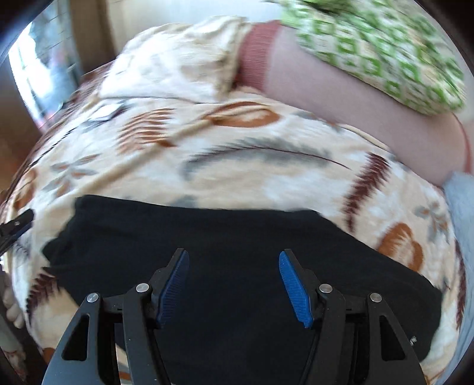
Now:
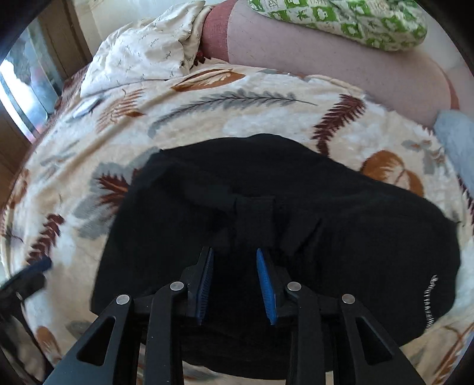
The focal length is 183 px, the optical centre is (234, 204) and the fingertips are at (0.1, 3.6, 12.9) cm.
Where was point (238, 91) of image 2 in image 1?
[276, 139]
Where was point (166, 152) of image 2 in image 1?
[205, 209]
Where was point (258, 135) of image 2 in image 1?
[298, 210]
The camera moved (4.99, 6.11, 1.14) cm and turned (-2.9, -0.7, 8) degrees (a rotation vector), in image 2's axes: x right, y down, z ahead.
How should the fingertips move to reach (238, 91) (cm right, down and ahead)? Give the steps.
In image 1: (276, 139)
Lens distortion: too large to triangulate
Estimated depth ≈ 26.6 cm
Right of the camera ≈ 0.7 cm
Down from the camera ≈ -19.1 cm
Offset = (right, down, depth) − fingertips = (0.7, -19.1, 26.6) − (0.1, 3.6, 12.9) = (0.6, -22.7, 13.7) cm
Between the fingers? no
